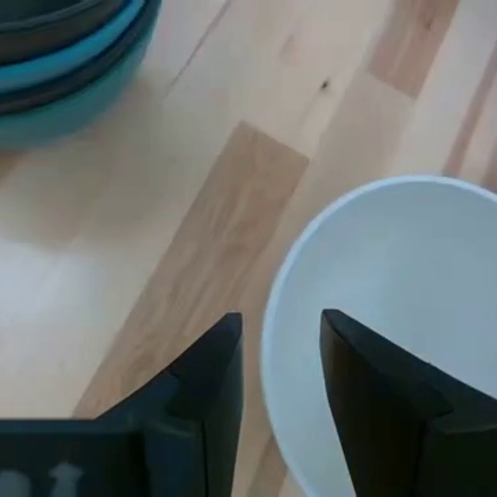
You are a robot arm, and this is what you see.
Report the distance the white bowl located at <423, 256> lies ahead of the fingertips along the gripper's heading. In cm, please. 11.0 cm more.
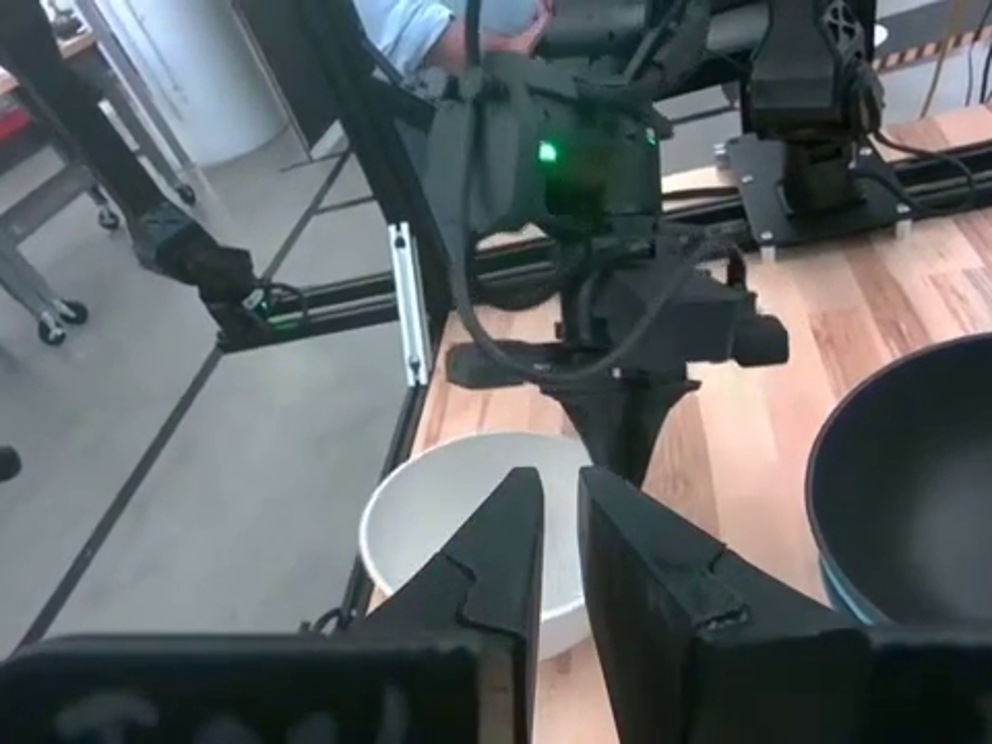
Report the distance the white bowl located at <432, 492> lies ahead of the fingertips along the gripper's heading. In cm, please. 27.9 cm more.
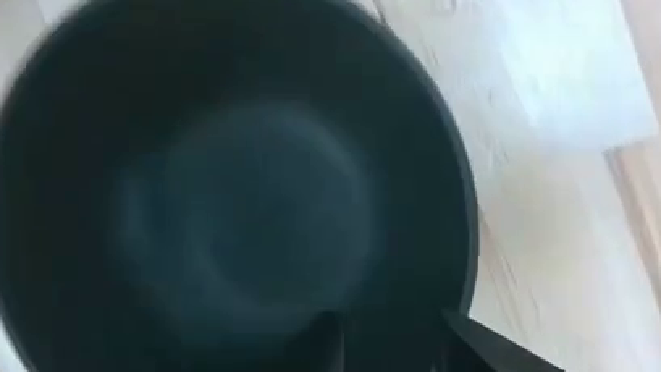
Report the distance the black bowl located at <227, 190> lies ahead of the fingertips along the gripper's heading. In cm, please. 10.2 cm more.
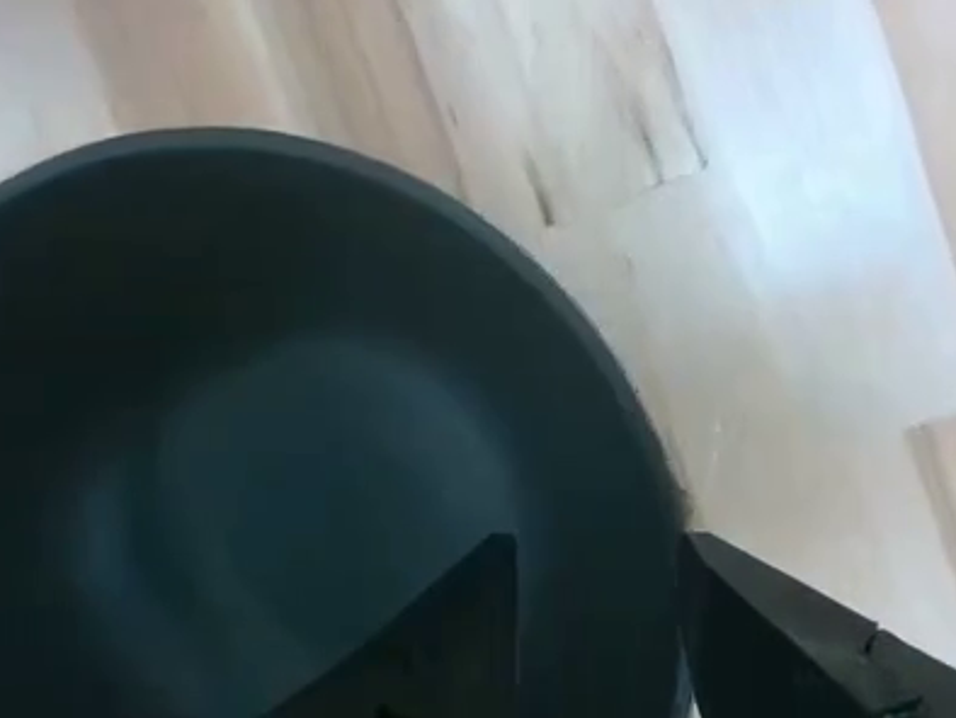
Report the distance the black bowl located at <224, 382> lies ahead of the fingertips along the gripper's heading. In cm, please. 8.4 cm more.
